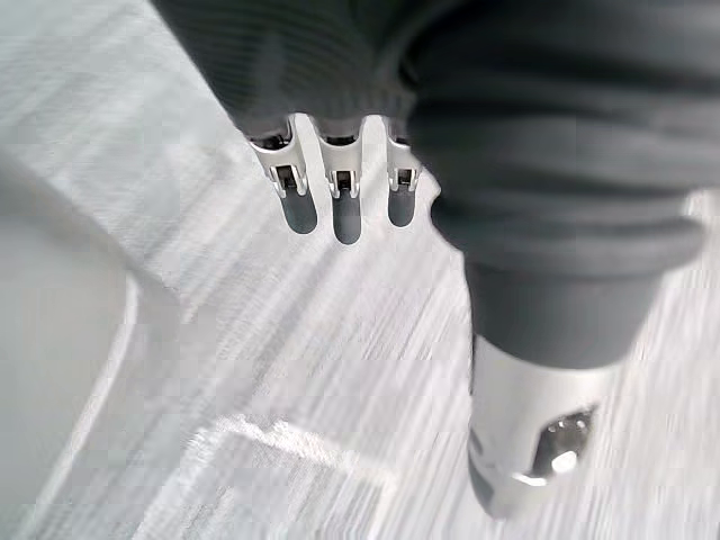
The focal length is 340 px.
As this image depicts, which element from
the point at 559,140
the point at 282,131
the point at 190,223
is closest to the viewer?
the point at 559,140

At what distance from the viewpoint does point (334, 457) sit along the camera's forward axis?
593 millimetres

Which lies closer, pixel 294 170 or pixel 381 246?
pixel 294 170

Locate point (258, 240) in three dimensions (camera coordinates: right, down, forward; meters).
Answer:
(-0.183, -0.064, 0.556)

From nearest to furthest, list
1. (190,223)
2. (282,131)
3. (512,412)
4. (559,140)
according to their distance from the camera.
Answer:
(559,140), (512,412), (282,131), (190,223)

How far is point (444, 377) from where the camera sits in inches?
29.60

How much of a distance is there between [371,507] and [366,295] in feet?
1.284

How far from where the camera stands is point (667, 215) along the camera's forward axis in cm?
5.2

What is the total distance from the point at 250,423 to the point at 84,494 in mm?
203

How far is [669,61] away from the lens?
42 mm

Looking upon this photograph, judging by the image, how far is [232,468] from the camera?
0.502m

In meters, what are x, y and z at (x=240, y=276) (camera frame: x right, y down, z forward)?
(-0.204, -0.004, 0.533)

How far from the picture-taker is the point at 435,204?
2.53 inches

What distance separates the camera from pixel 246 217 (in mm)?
553

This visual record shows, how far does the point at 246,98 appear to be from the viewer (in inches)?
3.04

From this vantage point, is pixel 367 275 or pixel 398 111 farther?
pixel 367 275

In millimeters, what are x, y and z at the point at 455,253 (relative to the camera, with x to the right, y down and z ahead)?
(204, -60, 808)

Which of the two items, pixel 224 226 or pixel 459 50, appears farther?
pixel 224 226

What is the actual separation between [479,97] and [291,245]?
55.7 cm

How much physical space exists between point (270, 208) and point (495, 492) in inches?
21.92

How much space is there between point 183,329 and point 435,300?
50.0cm

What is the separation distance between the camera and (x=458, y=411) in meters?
0.766

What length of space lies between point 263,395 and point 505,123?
1.842ft
